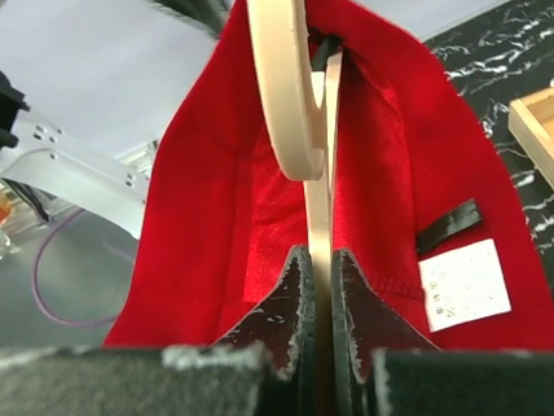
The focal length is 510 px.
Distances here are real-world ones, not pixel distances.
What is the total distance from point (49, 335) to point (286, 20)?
80.0 centimetres

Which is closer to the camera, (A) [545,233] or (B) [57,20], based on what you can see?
(A) [545,233]

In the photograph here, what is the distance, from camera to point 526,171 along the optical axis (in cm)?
66.3

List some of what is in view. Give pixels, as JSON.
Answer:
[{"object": "hanger", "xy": [281, 66]}]

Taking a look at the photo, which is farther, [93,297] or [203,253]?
[93,297]

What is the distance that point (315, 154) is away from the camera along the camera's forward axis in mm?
106

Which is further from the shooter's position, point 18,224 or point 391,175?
point 18,224

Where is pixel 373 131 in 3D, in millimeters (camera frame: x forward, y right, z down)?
(227, 44, -35)

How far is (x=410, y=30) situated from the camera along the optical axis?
903mm

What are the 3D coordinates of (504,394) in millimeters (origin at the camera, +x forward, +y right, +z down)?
(31, 14, 12)

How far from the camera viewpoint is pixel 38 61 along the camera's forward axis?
781 millimetres

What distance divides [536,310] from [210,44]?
0.760m

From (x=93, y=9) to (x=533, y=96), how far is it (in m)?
0.638

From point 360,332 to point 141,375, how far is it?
5.4 cm

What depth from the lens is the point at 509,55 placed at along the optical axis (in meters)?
0.790

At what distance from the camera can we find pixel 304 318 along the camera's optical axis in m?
0.091

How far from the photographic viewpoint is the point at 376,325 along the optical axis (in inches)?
3.38

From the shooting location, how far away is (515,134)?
2.259ft
